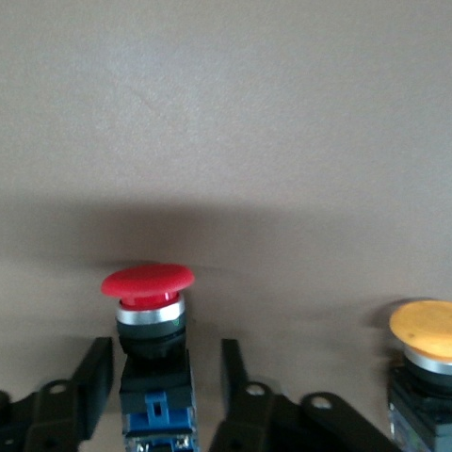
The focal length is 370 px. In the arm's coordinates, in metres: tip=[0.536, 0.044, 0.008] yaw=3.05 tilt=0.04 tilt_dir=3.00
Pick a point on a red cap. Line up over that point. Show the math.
Red cap: pixel (145, 287)
Where the gripper would land: (168, 360)
Gap right in the image ~ -0.009 m
Gap up in the image ~ 0.035 m
Image right, in the arm's axes = (cos(yaw), sin(yaw)) = (cos(3.05), sin(3.05)) = (-0.996, 0.091)
Image up, in the arm's axes = (-sin(yaw), cos(yaw)) = (-0.091, -0.996)
Move = gap right * image right + gap up * image up = -0.009 * (-0.996, 0.091) + 0.035 * (-0.091, -0.996) = (0.006, -0.036) m
New position = tip + move = (0.536, 0.044) + (0.006, -0.036) = (0.542, 0.008) m
Length of the move = sqrt(0.006**2 + (-0.036)**2) = 0.036 m
Already lined up (within 0.02 m)? 0.036 >= 0.02, so no
